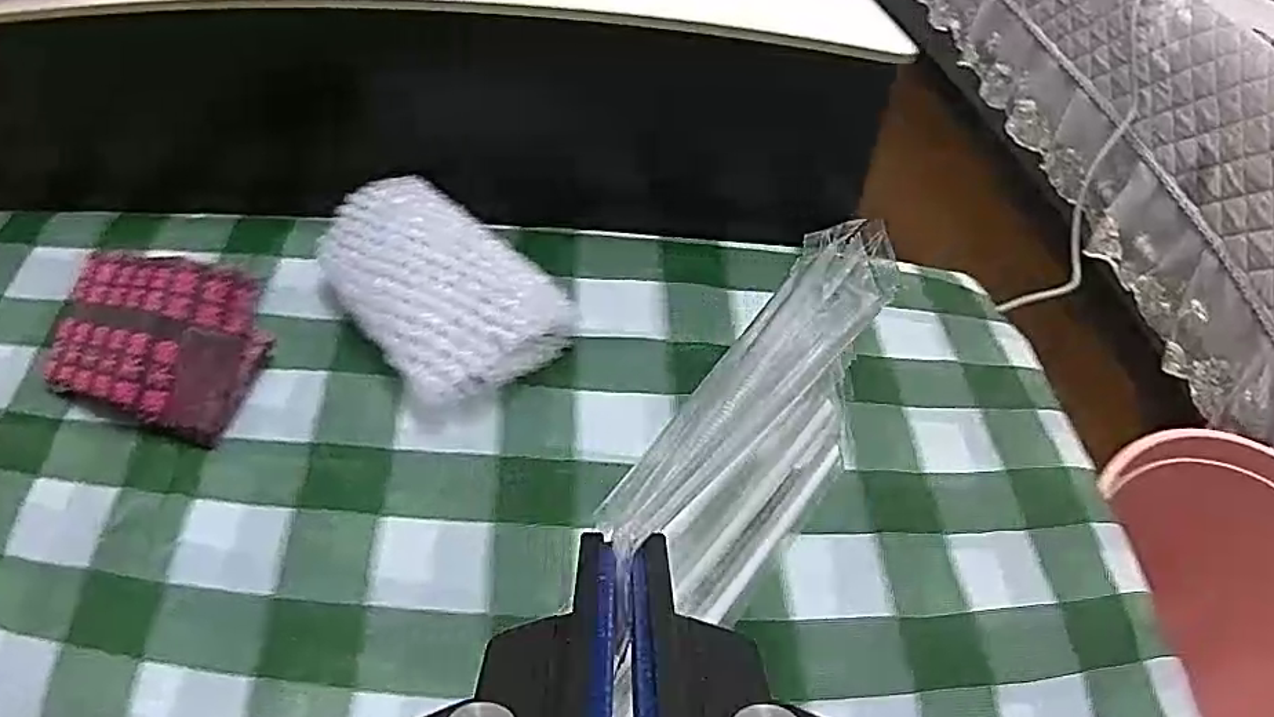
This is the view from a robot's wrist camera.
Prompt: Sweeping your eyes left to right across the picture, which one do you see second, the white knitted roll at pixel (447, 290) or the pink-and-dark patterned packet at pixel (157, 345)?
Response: the white knitted roll

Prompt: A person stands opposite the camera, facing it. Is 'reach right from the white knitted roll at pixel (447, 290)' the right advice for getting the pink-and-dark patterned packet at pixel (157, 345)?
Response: yes

